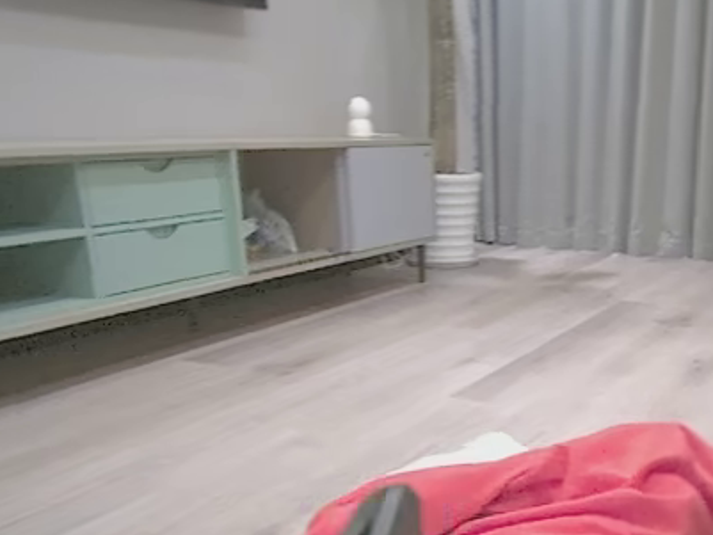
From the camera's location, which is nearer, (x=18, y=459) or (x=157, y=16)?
(x=18, y=459)

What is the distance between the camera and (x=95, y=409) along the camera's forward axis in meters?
1.933

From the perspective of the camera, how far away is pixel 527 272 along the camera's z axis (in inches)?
131.28

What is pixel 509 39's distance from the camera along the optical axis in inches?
159.16

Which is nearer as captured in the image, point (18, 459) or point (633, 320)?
point (18, 459)

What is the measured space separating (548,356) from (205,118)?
4.191 ft

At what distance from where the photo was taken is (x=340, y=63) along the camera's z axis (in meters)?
3.345

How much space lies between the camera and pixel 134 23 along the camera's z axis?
2.631 meters

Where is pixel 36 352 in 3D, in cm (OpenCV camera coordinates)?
(-77.2, 22.6, 240.4)

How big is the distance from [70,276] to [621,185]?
2462 millimetres

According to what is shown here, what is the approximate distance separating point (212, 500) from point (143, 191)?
3.147ft

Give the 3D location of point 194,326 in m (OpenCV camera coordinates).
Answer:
(-0.431, 0.172, 2.596)

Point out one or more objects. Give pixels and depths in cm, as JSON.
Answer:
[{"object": "garment", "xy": [548, 527], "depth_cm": 32.2}]

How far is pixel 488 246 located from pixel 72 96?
2129 millimetres

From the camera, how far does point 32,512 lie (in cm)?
142.3

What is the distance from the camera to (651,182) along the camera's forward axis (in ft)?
12.263

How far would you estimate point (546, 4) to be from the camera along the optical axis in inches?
154.88

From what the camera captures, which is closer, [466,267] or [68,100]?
[68,100]
